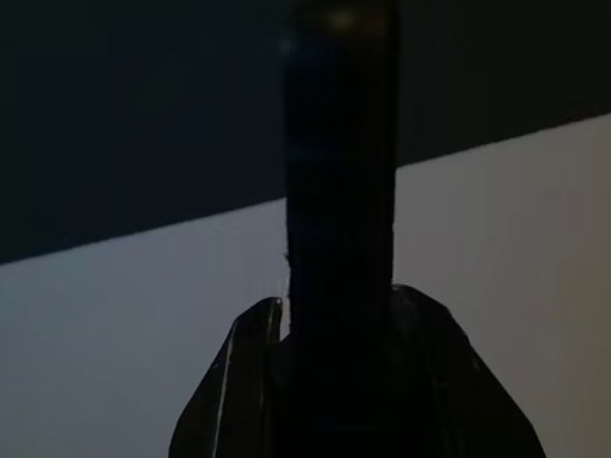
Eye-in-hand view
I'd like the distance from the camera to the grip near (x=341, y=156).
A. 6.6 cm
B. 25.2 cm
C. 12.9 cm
A
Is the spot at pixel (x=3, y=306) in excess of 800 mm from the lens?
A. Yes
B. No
B
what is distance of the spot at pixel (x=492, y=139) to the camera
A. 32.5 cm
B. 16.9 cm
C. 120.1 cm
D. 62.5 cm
A
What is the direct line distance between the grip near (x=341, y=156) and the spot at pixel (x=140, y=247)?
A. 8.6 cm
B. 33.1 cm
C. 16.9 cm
B
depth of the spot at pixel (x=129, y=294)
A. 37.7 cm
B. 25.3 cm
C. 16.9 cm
A
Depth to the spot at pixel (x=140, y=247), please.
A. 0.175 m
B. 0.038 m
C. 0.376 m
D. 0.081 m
C
